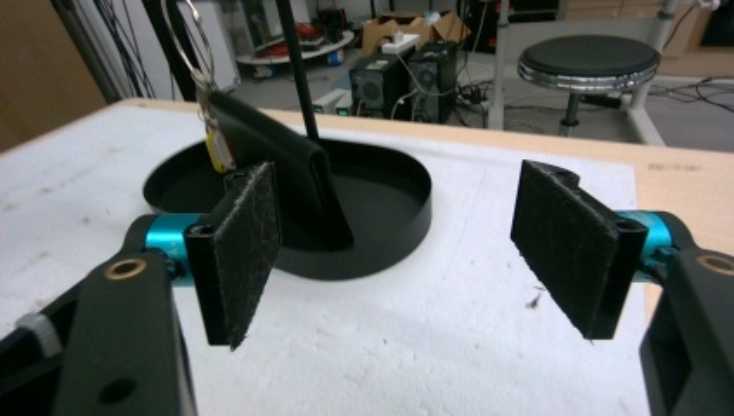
Could you estimate how far the point at (x=405, y=141) is from the camera?
Answer: ~17.1 inches.
Could you estimate how far the point at (x=428, y=253) is from the camera?
Answer: ~11.3 inches.
Could you estimate how far the point at (x=232, y=234) is from the camera?
Answer: ~3.1 inches.
Could you estimate how far the point at (x=468, y=78) is from the camera?
Answer: ~86.9 inches.
Could you estimate how far the point at (x=653, y=271) is from the camera?
Answer: ~3.1 inches.
Could you estimate how far the point at (x=539, y=113) is from the camera?
Answer: ~70.7 inches.
Camera distance of the point at (x=224, y=307)?
Answer: ~3.0 inches.
